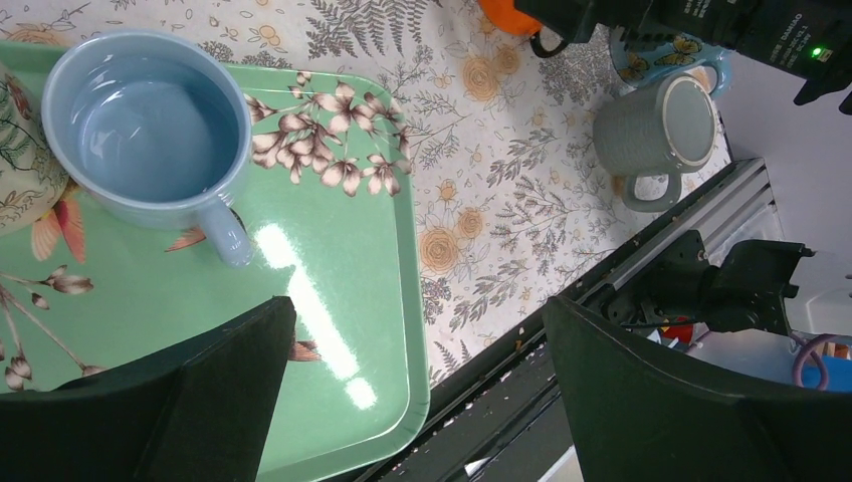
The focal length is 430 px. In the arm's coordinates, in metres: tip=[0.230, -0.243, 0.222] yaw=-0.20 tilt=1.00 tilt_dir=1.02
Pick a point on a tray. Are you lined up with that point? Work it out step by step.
Tray: pixel (336, 245)
Going straight down, the gripper lands at: (297, 279)
Error right in the picture ~ 0.029 m
Error up in the picture ~ 0.027 m
Picture right, in the arm's axes = (cos(yaw), sin(yaw)) = (cos(-0.20), sin(-0.20)) = (0.980, -0.199)
Picture up, in the arm's axes = (-sin(yaw), cos(yaw)) = (0.199, 0.980)
Move = error right * picture right + error up * picture up = 0.029 * (0.980, -0.199) + 0.027 * (0.199, 0.980) = (0.034, 0.021) m
New position = tip + move = (0.230, -0.243) + (0.034, 0.021) = (0.264, -0.222) m
Length of the move = sqrt(0.034**2 + 0.021**2) = 0.040 m
Lined up (within 0.02 m)? 0.040 >= 0.02, so no
